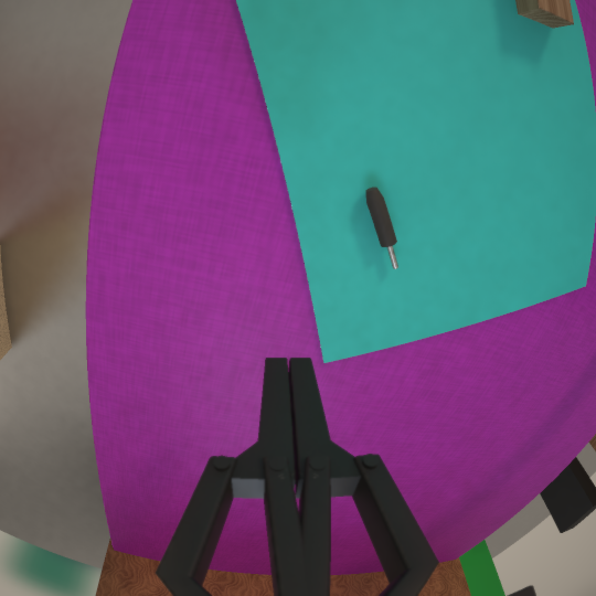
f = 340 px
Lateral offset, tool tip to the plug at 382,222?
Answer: right: 58 millimeters
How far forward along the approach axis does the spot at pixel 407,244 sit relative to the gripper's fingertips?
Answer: 92 millimeters
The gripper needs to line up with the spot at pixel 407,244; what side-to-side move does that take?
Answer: right: 82 millimeters
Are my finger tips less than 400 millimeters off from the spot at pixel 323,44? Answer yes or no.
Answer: yes
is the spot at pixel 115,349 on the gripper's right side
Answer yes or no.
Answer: no
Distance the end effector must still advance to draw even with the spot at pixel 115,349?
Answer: 88 millimeters
